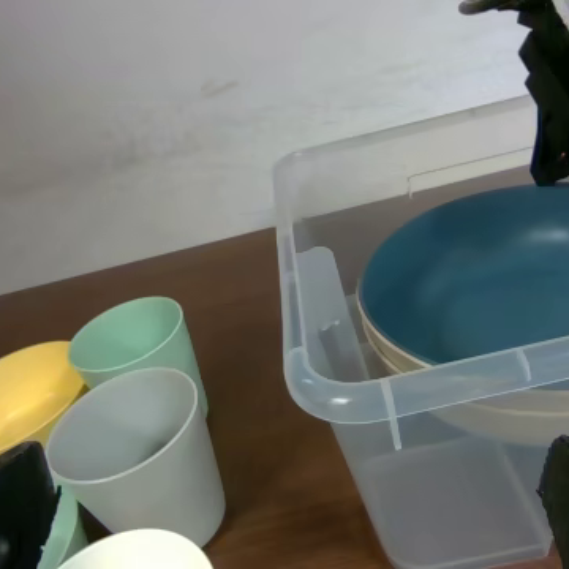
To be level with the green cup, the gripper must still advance 23.8 centimetres.
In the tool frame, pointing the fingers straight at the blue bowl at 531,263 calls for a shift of 16.4 centimetres to the right and 7.5 centimetres down.
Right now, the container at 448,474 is 12.7 centimetres from the gripper tips.
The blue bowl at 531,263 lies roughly 32.2 centimetres from the fingertips.
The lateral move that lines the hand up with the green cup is 11.9 centimetres to the left.
